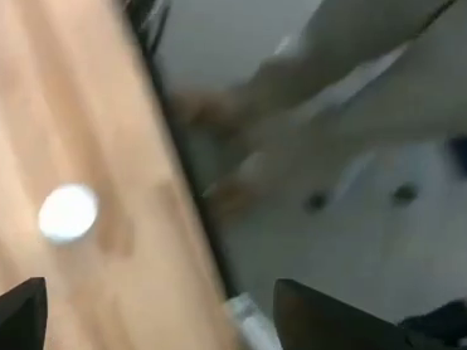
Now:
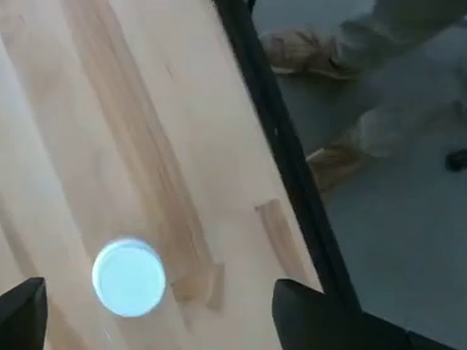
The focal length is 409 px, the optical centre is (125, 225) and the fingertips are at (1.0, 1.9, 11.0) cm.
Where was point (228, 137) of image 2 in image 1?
[138, 134]
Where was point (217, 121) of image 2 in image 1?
[131, 122]
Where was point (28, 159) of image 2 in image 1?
out of view
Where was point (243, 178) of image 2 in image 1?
[147, 164]
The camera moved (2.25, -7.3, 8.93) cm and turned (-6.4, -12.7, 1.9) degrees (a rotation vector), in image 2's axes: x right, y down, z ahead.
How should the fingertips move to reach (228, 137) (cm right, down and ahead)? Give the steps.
Match in image 1: (138, 134)
Lens distortion: small
Corrected for the turn = (138, 134) rotated by (6.4, 12.7, -1.9) degrees = (229, 79)
Disparity in y = 79 − 137 = -58 px
Pixels from centre = 79 − 225 = -146 px
Depth = (focal length × move down − pixels from centre × move ahead) ÷ disparity = (409 × (-7.3) − (-146) × 8.93) ÷ (-58) = (-2985.7 − (-1303.78)) ÷ (-58) = -1681.92 ÷ (-58) = 29.0 cm
Right of the camera = (x − centre x) × depth ÷ focal length = (228 − 125) × 29.0 ÷ 409 = 7.3 cm
Down from the camera = (y − centre y) × depth ÷ focal length = (137 − 225) × 29.0 ÷ 409 = -6.2 cm
Offset = (right, down, depth) − fingertips = (7.3, -6.2, 29.0) − (1.0, 1.9, 11.0) = (6.3, -8.1, 18.0) cm
Would the fingertips close on that exact spot? no
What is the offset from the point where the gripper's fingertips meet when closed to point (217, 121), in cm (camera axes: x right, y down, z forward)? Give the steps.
Match in image 1: (131, 122)
Lens distortion: small
Corrected for the turn = (131, 122) rotated by (6.4, 12.7, -1.9) degrees = (221, 66)
Disparity in y = 66 − 121 = -55 px
Pixels from centre = 66 − 225 = -159 px
Depth = (focal length × move down − pixels from centre × move ahead) ÷ disparity = (409 × (-7.3) − (-159) × 8.93) ÷ (-55) = (-2985.7 − (-1419.87)) ÷ (-55) = -1565.83 ÷ (-55) = 28.5 cm
Right of the camera = (x − centre x) × depth ÷ focal length = (217 − 125) × 28.5 ÷ 409 = 6.4 cm
Down from the camera = (y − centre y) × depth ÷ focal length = (121 − 225) × 28.5 ÷ 409 = -7.2 cm
Offset = (right, down, depth) − fingertips = (6.4, -7.2, 28.5) − (1.0, 1.9, 11.0) = (5.4, -9.1, 17.5) cm
Would the fingertips close on that exact spot? no
